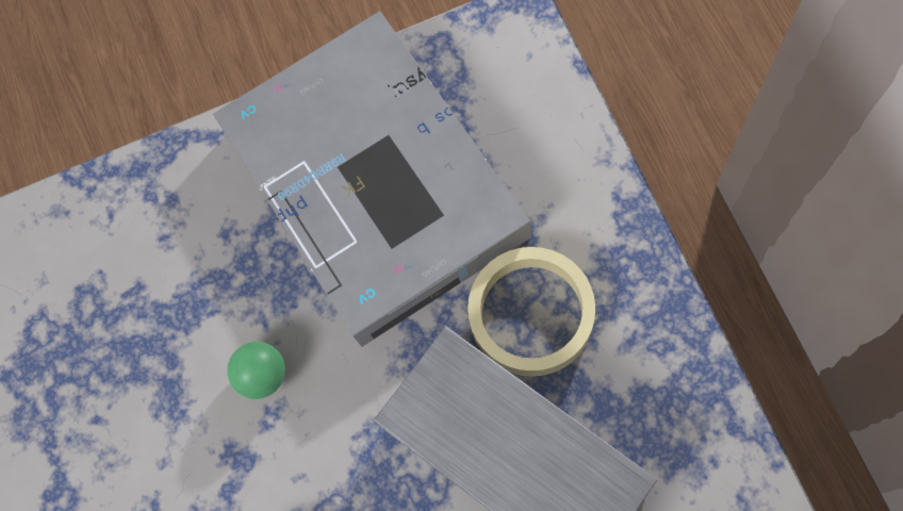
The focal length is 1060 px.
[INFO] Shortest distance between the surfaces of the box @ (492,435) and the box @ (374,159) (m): 0.04 m
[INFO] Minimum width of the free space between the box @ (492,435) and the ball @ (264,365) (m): 0.08 m
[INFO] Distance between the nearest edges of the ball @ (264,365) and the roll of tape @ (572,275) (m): 0.14 m
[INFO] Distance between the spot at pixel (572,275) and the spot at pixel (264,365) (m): 0.24 m
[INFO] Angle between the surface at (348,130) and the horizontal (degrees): 0 degrees
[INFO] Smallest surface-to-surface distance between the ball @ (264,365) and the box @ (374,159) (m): 0.05 m
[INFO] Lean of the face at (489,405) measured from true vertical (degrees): 90 degrees
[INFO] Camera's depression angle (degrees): 73 degrees
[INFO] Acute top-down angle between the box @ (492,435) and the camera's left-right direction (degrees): 37 degrees
